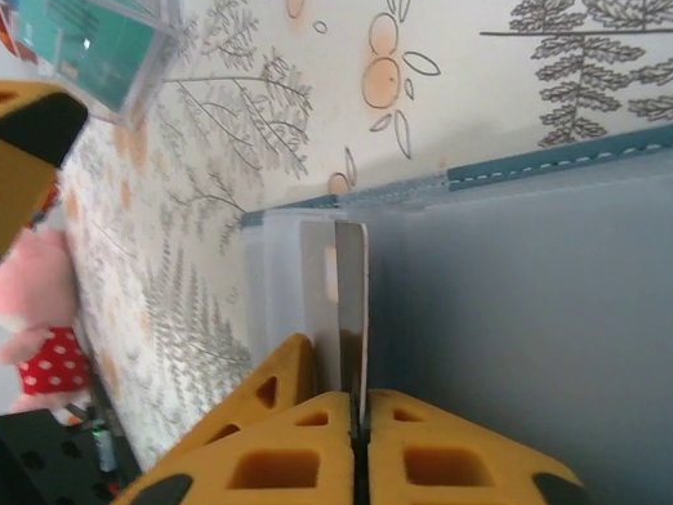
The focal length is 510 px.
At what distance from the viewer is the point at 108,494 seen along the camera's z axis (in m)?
0.155

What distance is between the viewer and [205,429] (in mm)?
102

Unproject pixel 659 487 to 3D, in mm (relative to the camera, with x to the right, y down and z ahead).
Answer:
(45, 33, 69)

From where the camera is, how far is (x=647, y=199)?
6.6 cm

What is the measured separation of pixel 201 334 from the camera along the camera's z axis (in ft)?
0.778

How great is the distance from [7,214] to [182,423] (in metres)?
0.169

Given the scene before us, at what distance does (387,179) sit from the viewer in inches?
4.41

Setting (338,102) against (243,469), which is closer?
(243,469)

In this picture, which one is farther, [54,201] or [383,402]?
[54,201]

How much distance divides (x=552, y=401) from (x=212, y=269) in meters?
0.159

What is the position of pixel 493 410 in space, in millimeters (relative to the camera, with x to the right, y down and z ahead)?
(28, 29, 92)

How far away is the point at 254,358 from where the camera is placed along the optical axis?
18.8 centimetres

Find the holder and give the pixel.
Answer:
[564,311]

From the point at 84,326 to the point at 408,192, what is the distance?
0.570 meters

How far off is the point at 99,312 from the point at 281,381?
0.422m

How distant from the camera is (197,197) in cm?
21.5

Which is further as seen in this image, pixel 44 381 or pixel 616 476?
pixel 44 381

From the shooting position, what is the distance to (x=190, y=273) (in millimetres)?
239
